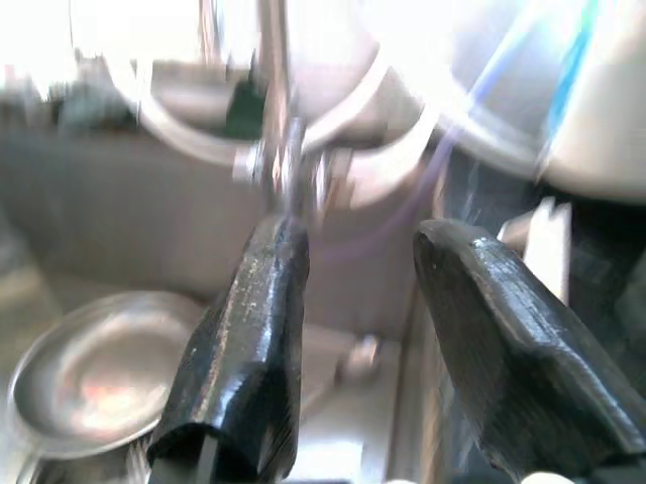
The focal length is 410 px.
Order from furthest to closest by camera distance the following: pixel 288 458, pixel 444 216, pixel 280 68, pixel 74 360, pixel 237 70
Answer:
pixel 74 360 → pixel 237 70 → pixel 444 216 → pixel 280 68 → pixel 288 458

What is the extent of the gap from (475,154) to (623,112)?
0.335ft

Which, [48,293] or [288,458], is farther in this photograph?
[48,293]

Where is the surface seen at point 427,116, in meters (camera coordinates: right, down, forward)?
(0.060, -0.065, 0.228)

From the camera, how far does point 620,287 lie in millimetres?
195

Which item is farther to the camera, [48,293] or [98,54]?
[48,293]

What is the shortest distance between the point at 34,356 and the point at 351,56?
1.511 feet

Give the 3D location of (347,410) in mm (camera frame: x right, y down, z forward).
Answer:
(27, 177, 397)

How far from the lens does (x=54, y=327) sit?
0.47 meters

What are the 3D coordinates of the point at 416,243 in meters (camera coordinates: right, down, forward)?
(0.022, 0.003, 0.094)

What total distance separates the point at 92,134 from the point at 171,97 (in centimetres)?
10.4

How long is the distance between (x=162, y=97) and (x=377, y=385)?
346mm

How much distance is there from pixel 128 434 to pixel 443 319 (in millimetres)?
410

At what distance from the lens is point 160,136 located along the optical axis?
1.253 ft

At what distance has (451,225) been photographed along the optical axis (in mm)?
83

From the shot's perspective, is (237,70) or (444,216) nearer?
(444,216)

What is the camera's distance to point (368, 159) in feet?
0.76

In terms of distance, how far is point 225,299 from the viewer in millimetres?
64

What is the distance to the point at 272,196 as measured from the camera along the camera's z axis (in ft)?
0.76

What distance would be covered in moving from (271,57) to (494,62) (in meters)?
0.18

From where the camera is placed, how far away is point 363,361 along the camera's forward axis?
16.67 inches

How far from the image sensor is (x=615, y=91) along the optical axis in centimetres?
19.9

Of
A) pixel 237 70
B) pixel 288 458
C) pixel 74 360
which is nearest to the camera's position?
pixel 288 458
